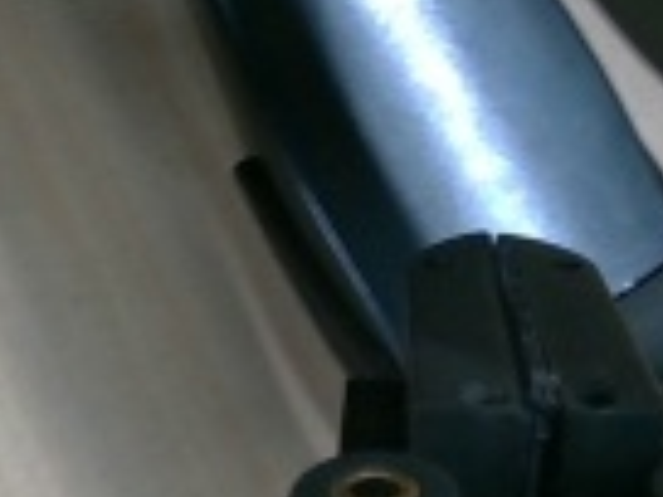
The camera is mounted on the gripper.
Question: Roughly how far is the spot at pixel (2, 387) from the spot at pixel (304, 372) in the actual scene?
A. 1.2 centimeters
B. 2.1 centimeters
C. 0.7 centimeters
D. 3.7 centimeters
Answer: D. 3.7 centimeters

Question: What is the distance between the camera and the spot at pixel (36, 489)?
A. 13.0 centimeters
B. 3.0 centimeters
C. 6.2 centimeters
Answer: A. 13.0 centimeters

Question: Who's closer to the camera, the spot at pixel (631, 99) or the spot at pixel (358, 226)?
A. the spot at pixel (358, 226)
B. the spot at pixel (631, 99)
Answer: A. the spot at pixel (358, 226)

Question: I want to know how far the spot at pixel (358, 226) is from the spot at pixel (36, 489).
A. 2.3 centimeters
B. 1.5 centimeters
C. 3.4 centimeters
D. 5.0 centimeters
Answer: D. 5.0 centimeters

Question: how far is the spot at pixel (46, 470) from the spot at pixel (631, 99) in real life
A. 9.7 centimeters
B. 4.5 centimeters
Answer: A. 9.7 centimeters

